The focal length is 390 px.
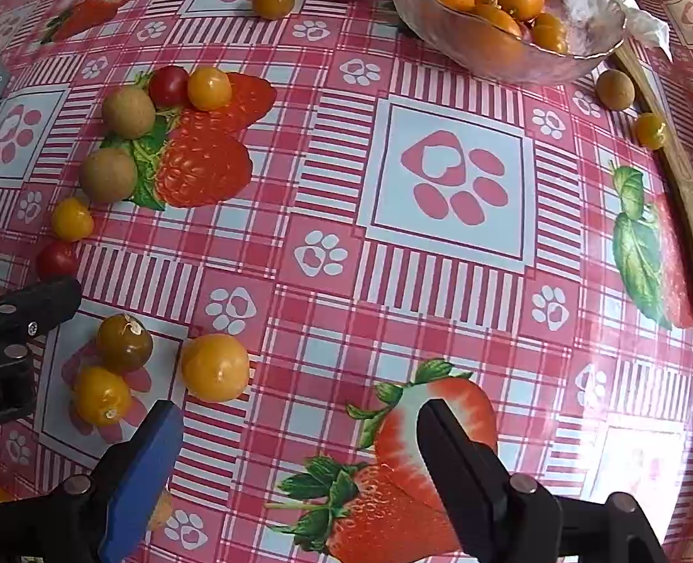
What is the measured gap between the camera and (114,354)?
0.122 meters

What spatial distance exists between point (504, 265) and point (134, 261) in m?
0.155

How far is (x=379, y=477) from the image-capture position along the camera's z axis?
0.434 feet

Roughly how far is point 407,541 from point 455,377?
0.068 m

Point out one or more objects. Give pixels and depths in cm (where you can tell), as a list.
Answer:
- yellow tomato (216,366): 12.2 cm
- glass bowl (578,46)

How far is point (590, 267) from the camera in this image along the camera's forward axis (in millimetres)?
153

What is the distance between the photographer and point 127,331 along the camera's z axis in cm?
12.4

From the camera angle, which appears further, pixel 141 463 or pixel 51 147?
pixel 51 147

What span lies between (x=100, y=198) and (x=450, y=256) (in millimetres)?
147

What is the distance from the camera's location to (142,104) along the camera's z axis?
144mm

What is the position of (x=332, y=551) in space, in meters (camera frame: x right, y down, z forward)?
(-0.002, 0.105, 0.125)

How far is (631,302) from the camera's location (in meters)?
0.150

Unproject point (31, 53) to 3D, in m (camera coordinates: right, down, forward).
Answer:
(-0.223, -0.178, 0.177)

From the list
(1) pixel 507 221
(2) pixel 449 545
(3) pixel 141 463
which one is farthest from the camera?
(1) pixel 507 221

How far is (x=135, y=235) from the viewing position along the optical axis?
5.87 inches

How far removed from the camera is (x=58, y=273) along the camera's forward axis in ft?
0.436

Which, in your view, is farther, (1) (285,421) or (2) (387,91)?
(2) (387,91)

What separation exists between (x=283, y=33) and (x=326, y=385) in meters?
0.177
